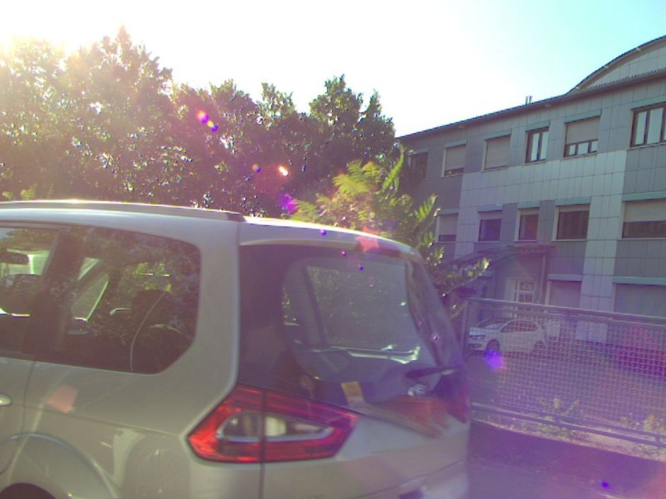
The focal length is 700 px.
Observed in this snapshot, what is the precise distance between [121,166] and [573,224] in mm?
21016

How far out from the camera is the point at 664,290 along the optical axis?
2398 cm

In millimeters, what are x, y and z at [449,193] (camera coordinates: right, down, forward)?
(6143, -2819, 36330)

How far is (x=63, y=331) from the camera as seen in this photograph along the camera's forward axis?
2.54 m

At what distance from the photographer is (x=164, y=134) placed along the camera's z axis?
1256 inches

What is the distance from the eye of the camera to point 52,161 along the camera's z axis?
32.0 metres

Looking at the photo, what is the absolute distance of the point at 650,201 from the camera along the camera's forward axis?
82.2ft

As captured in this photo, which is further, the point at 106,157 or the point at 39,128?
the point at 106,157

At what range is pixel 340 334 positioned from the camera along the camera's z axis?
2455 millimetres

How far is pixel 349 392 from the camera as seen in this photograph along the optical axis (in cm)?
349

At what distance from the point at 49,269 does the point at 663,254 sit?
2480 cm

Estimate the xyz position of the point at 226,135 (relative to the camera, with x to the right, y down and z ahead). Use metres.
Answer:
(-5.13, -5.34, 35.69)

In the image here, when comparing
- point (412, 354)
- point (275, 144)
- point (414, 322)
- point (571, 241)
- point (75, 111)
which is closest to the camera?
point (412, 354)

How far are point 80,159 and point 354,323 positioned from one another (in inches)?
1288

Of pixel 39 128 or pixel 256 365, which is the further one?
pixel 39 128

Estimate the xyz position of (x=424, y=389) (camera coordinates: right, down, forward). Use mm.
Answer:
(351, 514, 2602)

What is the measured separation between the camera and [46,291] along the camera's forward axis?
2.72 metres

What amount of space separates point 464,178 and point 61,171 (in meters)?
18.7

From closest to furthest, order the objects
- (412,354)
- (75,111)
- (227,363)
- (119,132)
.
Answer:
(227,363) → (412,354) → (119,132) → (75,111)

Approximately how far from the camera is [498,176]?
32859 millimetres

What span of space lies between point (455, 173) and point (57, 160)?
2015 centimetres

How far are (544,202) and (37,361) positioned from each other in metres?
29.2

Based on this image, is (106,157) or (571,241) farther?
(106,157)
